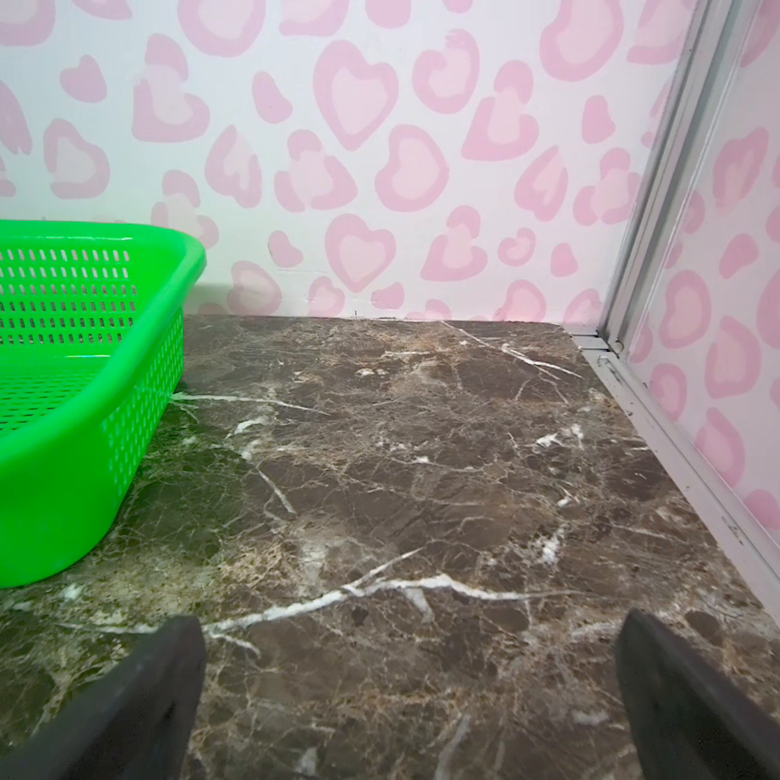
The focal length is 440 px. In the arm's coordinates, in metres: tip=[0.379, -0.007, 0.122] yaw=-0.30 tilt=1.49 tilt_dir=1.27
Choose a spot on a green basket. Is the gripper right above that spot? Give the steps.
Green basket: at (0, 334)
Going straight down, the gripper lands: below the picture
Error right in the picture ≈ -0.327 m
Error up in the picture ≈ 0.261 m
Picture right, in the arm's axes = (cos(yaw), sin(yaw)) = (cos(-0.30), sin(-0.30)) = (0.955, -0.296)
Picture up, in the arm's axes = (-sin(yaw), cos(yaw)) = (0.296, 0.955)
Move = error right × picture right + error up × picture up = -0.327 × (0.955, -0.296) + 0.261 × (0.296, 0.955) = (-0.235, 0.346) m
New position = tip + move = (0.379, -0.007) + (-0.235, 0.346) = (0.144, 0.339) m
Distance to move = √((-0.235)² + 0.346²) = 0.418 m
Lined up (within 0.02 m)? 0.418 ≥ 0.02, so no
